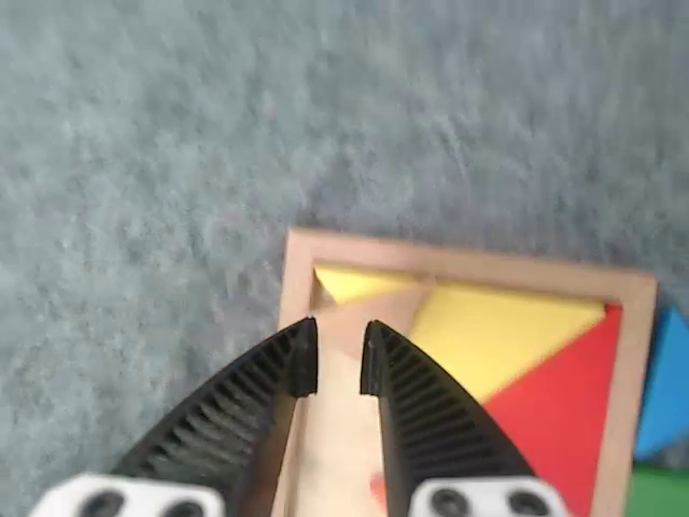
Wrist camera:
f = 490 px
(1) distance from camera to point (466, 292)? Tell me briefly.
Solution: The estimated depth of point (466, 292) from the camera is 16.7cm.
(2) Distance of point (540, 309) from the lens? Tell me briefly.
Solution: The camera sees point (540, 309) at a depth of 16.2cm.
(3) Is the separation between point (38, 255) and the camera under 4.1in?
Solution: No.
